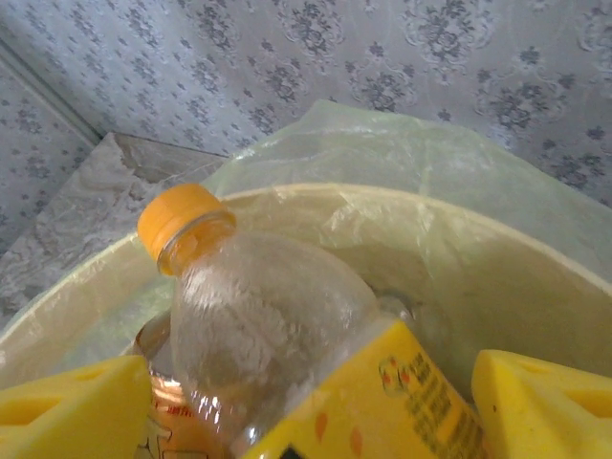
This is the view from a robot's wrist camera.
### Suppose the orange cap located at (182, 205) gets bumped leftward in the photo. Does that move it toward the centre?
no

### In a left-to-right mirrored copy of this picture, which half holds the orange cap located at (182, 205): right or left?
right

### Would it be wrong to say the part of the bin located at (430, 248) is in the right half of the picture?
no

